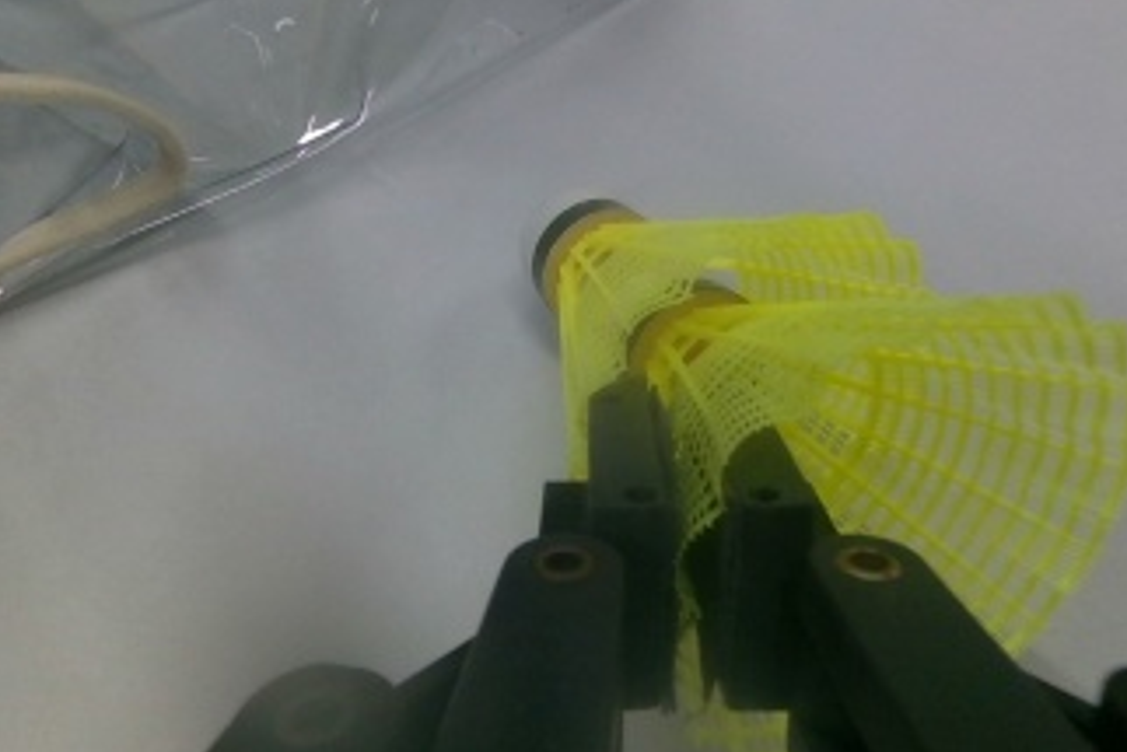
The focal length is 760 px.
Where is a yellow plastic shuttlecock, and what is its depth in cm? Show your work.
Position in the image: (950, 403)
Opposite edges: (550, 297), (1125, 497)
Apparent span = √((1125 - 550)² + (497 - 297)²) = 609 px
Actual span ≈ 10.6 cm
Depth = focal length × actual span / apparent span = 760 × 10.6 / 609 = 13.2 cm
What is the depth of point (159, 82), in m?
0.240
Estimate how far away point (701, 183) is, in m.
0.190
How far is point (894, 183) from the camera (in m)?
0.182
